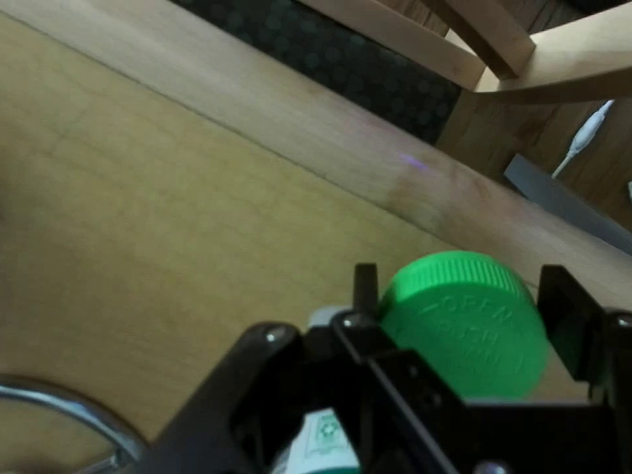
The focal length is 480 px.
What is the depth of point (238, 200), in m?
0.183
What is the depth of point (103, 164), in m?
0.178
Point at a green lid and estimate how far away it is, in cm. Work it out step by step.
Location: (465, 336)
Edges: (402, 267), (540, 377)
Apparent size = √((540 − 402)² + (377 − 267)²) = 176 px
Physical size ≈ 5.8 cm
Depth = focal length × physical size / apparent size = 480 × 5.8 / 176 = 15.8 cm
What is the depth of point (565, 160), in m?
0.967
